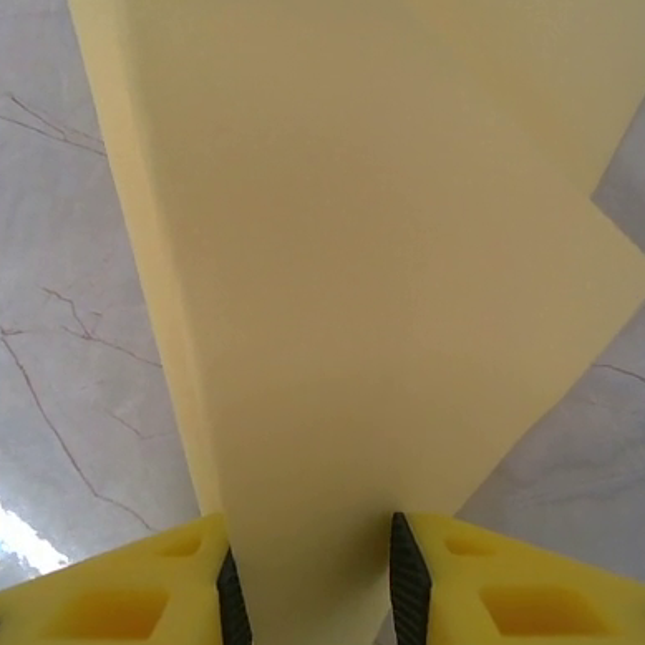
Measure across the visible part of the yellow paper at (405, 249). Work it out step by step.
Actual span ≈ 7.3 cm
Endpoints: (153, 315), (588, 202)
Span in the image = √((588 − 153)² + (315 − 202)²) = 449 px
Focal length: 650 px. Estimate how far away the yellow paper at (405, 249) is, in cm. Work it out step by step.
Distance = focal length × actual span / span in the image = 650 × 7.3 / 449 = 10.6 cm
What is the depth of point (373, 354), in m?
0.10
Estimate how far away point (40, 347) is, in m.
0.11
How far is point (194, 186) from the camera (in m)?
0.11
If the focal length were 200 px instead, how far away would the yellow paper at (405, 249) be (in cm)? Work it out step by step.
Distance = focal length × actual span / span in the image = 200 × 7.3 / 449 = 3.3 cm
